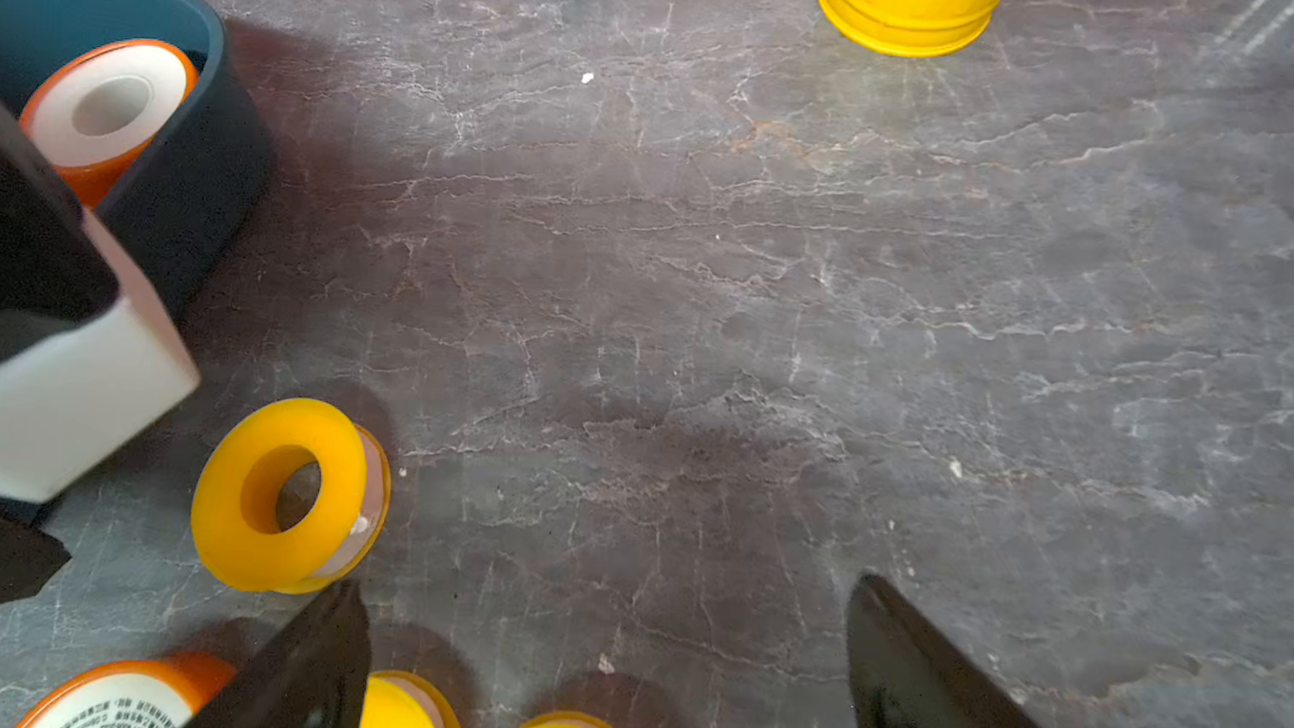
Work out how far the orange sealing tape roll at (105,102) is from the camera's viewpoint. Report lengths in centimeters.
That's 24.6 cm.

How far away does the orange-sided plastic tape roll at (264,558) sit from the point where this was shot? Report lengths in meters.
The orange-sided plastic tape roll at (264,558) sits about 0.184 m away.

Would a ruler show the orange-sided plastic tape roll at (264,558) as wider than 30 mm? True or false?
True

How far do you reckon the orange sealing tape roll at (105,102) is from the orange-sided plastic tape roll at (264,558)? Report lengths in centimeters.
Around 19.6 cm, point to point.

